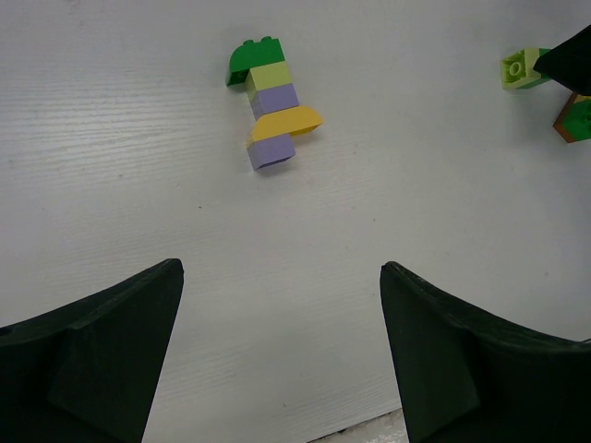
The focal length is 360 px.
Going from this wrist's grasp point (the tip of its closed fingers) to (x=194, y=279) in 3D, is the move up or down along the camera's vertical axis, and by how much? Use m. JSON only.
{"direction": "down", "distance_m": 0.027}

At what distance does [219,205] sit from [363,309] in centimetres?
16.8

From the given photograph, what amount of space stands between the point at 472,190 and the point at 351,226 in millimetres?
148

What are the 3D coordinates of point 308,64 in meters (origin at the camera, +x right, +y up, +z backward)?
(0.016, 0.151, -0.332)

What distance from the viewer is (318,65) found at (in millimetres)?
335

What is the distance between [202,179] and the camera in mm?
305

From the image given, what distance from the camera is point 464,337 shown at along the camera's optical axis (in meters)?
0.07

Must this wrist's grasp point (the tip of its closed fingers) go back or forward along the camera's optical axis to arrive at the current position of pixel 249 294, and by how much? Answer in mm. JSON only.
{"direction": "forward", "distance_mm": 167}

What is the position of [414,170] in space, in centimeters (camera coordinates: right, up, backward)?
(12.3, 5.7, -36.3)

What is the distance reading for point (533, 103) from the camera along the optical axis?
40.8cm

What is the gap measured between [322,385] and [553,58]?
1.219 ft

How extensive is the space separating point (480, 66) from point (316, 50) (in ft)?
0.62

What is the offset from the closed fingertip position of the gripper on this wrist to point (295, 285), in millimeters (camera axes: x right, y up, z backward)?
(8, -36, -179)

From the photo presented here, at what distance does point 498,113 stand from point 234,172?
0.981 feet

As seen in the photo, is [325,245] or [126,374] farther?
[325,245]

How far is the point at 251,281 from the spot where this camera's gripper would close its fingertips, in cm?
17.3

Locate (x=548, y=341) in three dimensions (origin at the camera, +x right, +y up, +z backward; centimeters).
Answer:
(4.9, -2.2, -6.8)

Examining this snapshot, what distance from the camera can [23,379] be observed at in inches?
2.48

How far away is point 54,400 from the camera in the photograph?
0.07 metres

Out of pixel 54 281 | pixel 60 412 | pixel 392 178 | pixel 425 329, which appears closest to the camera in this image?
pixel 60 412

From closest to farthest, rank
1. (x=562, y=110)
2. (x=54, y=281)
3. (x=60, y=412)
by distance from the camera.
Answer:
(x=60, y=412), (x=54, y=281), (x=562, y=110)

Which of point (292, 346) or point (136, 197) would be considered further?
point (292, 346)

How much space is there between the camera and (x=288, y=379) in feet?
1.07

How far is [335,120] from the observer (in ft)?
1.11

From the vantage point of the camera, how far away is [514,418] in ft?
0.20

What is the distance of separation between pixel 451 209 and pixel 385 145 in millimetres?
99
